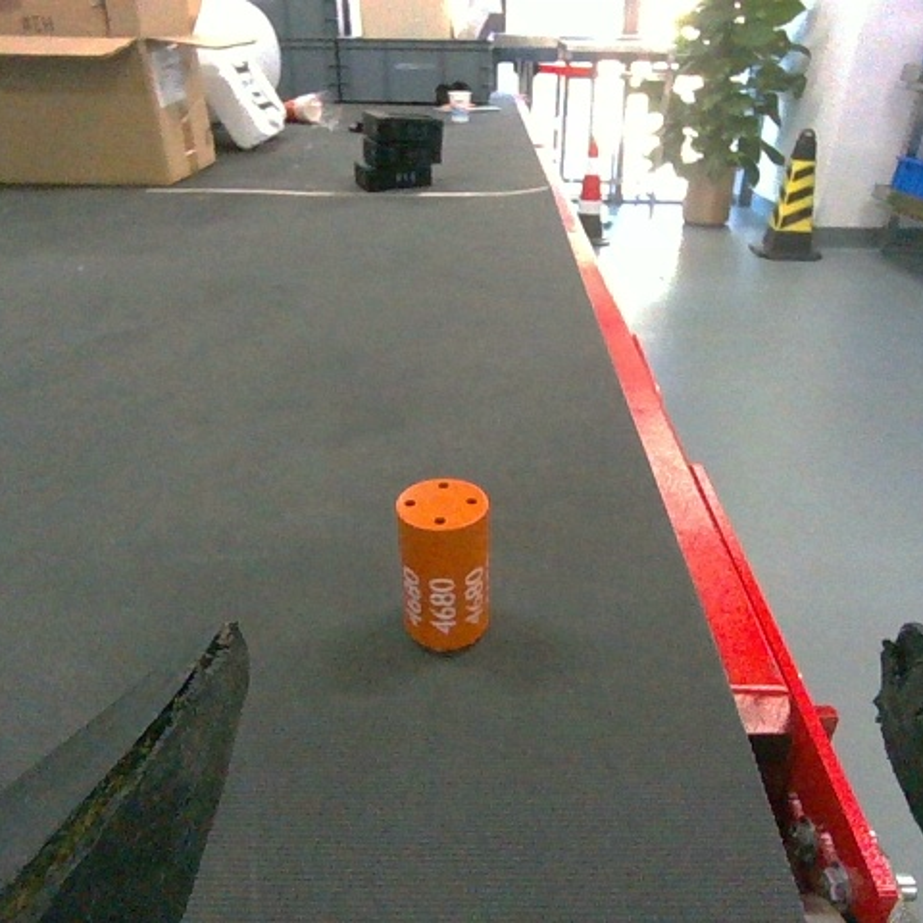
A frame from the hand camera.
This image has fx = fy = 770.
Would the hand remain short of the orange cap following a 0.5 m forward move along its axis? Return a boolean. false
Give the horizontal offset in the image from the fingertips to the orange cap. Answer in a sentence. Seen from the wrist camera, the orange cap is offset from the fingertips by 0.034 m left.
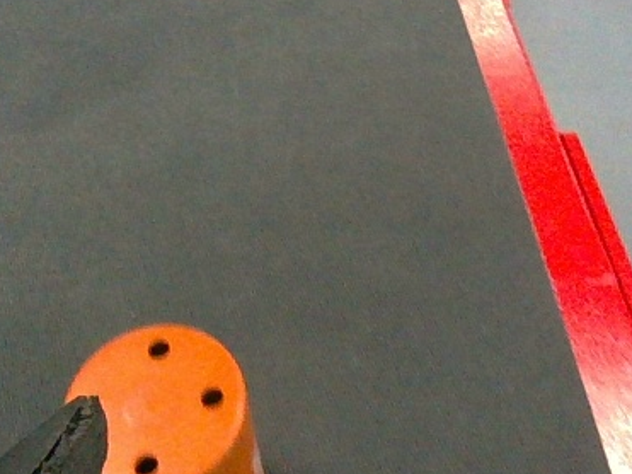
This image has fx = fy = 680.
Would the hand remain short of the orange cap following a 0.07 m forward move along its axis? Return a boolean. false
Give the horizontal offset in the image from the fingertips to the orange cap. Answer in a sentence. Seen from the wrist camera, the orange cap is offset from the fingertips by 0.043 m left.
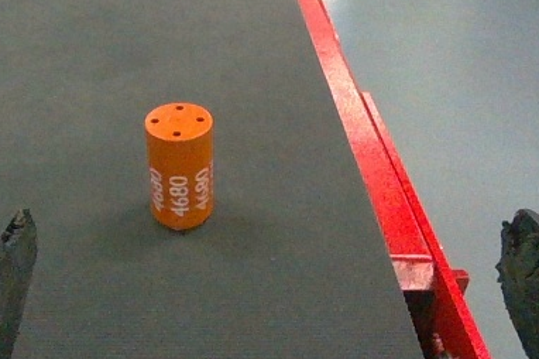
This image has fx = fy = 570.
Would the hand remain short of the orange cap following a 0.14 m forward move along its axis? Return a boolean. true
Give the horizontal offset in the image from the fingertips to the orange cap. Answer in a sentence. Seen from the wrist camera, the orange cap is offset from the fingertips by 0.034 m left.
